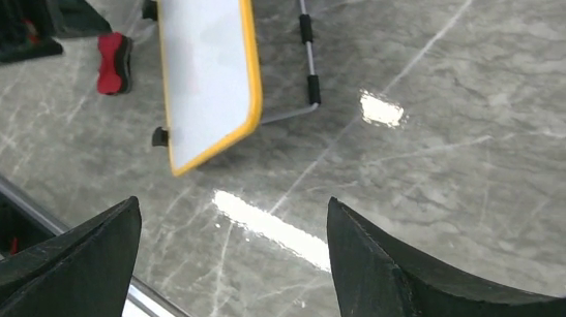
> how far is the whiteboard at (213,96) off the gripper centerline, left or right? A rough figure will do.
Left: 0.02 m
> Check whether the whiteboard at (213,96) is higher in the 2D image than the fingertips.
Yes
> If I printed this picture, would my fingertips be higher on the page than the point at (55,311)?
Yes
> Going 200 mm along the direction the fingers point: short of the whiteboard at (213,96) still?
No
